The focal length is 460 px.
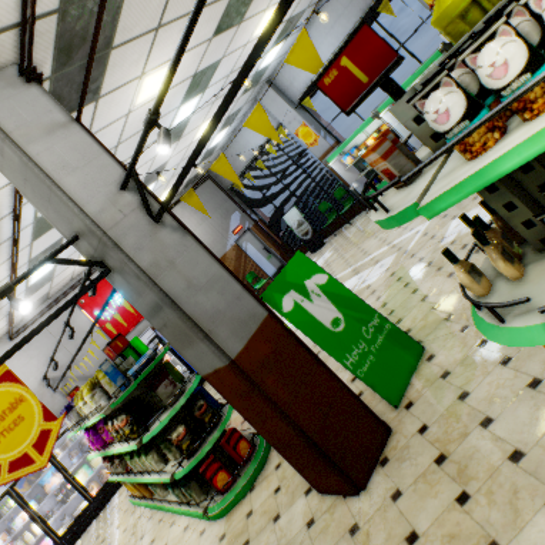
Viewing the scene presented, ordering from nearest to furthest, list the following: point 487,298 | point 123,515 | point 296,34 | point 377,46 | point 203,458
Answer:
point 377,46
point 487,298
point 203,458
point 123,515
point 296,34

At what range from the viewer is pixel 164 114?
8551mm

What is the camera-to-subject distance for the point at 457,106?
134 centimetres

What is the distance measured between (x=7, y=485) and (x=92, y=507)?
79.7 inches

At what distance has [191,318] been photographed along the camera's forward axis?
13.0 feet

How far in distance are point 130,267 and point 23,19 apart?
2.28m

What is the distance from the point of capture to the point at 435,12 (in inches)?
74.0

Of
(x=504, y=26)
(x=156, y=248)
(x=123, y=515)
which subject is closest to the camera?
(x=504, y=26)

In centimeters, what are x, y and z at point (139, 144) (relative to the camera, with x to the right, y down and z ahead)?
(-108, -103, 348)

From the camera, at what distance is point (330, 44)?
12.0m

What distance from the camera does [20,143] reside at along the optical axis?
3724 mm

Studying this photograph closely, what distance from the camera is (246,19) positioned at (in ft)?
26.4

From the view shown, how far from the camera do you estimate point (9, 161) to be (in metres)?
3.92

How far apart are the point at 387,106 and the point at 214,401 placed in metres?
8.30

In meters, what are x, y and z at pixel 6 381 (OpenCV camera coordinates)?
(-2.09, 0.85, 3.41)

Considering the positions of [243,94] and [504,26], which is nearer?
[504,26]

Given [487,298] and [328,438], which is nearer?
[487,298]

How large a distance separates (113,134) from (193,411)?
4.61 metres

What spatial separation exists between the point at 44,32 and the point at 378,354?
4652 mm

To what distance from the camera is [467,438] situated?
3.76 m

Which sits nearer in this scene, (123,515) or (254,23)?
(254,23)

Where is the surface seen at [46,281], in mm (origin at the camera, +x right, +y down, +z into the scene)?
(-5874, 223, 11194)

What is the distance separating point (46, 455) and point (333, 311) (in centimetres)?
304
